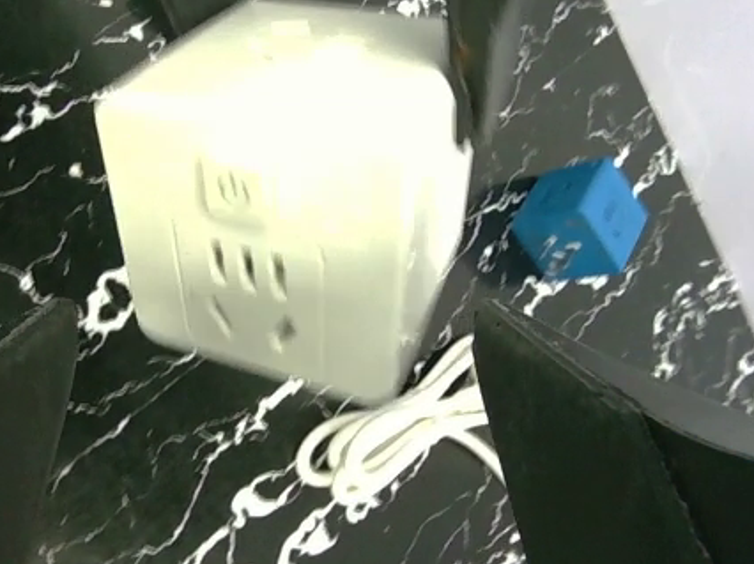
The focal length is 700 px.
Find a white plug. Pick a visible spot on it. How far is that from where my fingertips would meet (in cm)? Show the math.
Where the fingertips would meet: pixel (271, 317), depth ≈ 14.9 cm
White plug: pixel (285, 165), depth ≈ 11.6 cm
Ahead = object depth - fingertip depth = 11.6 - 14.9 = -3.3 cm
Right of the fingertips ≈ 0.3 cm
Down from the fingertips ≈ -3.0 cm
Total distance = √(ahead² + right² + down²) = √((-3.3)² + 0.3² + (-3.0)²) = 4.5 cm
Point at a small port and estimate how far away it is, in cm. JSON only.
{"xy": [215, 306], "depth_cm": 13.9}
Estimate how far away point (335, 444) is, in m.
0.363
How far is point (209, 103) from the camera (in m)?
0.118
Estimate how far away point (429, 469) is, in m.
0.423
